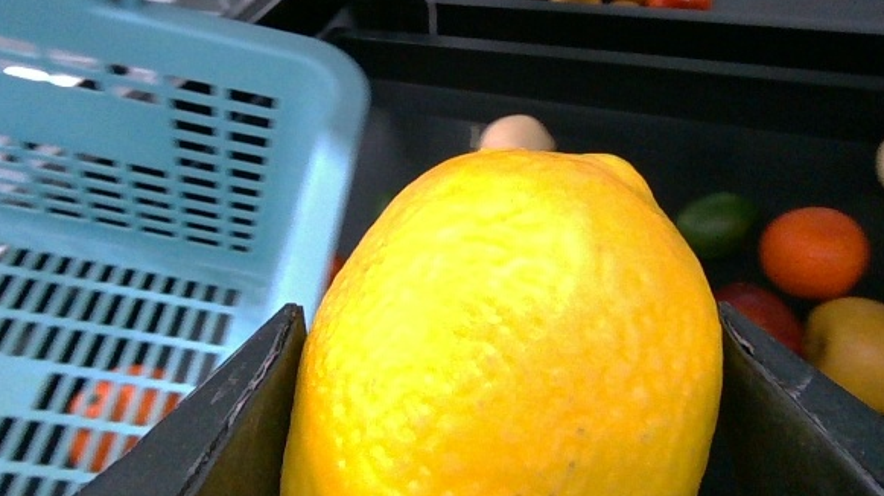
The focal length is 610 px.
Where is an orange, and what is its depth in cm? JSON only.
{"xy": [511, 373], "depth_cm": 6.9}
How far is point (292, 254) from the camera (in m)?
0.24
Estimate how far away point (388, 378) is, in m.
0.07
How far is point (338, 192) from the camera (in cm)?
26.0
